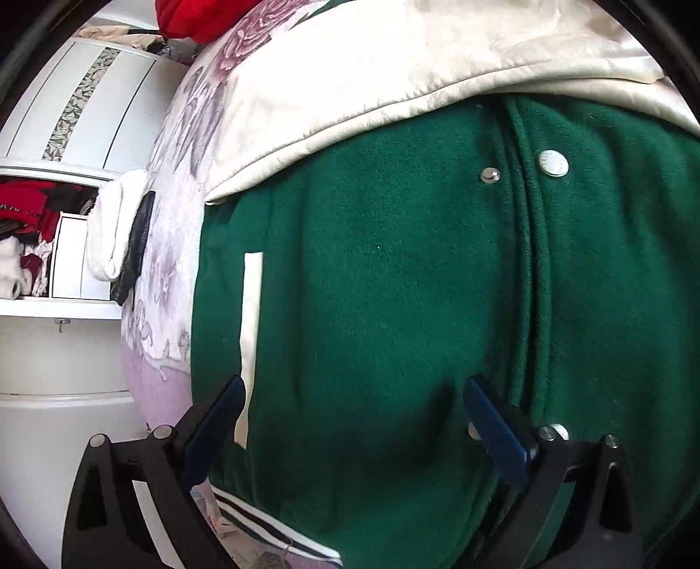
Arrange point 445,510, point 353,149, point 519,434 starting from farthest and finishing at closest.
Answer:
point 353,149
point 445,510
point 519,434

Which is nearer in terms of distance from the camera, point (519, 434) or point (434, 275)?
point (519, 434)

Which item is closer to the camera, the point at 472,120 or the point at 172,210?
the point at 472,120

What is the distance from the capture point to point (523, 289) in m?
0.10

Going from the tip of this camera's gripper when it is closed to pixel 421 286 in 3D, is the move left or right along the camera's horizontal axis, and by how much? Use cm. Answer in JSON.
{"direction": "right", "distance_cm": 3.5}

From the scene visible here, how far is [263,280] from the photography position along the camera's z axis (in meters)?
0.19

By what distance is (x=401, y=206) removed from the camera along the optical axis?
14.1cm

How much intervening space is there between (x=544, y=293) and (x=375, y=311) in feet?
0.29

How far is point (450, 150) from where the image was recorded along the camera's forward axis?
12.7cm

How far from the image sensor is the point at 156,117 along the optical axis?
102.1 centimetres

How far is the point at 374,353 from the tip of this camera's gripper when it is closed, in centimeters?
1.7

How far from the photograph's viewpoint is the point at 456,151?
0.13 metres

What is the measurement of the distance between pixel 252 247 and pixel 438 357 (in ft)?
0.53

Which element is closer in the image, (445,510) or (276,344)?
(445,510)

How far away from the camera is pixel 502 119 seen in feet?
0.36

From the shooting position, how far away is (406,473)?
125mm

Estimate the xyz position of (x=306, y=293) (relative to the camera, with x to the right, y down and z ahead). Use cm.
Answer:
(-2.9, -0.2, 16.6)

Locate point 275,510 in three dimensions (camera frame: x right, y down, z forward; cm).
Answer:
(-6.6, 18.3, 16.8)

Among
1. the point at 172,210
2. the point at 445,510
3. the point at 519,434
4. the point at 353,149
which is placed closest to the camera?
the point at 519,434

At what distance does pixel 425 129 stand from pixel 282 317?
15.3 cm

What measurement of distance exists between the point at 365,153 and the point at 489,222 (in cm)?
9.0

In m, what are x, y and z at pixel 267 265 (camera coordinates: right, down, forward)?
(-0.062, -0.023, 0.190)

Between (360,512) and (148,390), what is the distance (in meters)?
0.60

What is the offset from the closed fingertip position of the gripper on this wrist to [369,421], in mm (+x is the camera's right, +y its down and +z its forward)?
(10, 35, 9)

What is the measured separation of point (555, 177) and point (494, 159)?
0.04 meters

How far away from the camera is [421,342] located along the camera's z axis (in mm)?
130

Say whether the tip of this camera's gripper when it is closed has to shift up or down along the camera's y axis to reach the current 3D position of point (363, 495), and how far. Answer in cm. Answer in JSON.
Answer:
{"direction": "down", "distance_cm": 9.1}
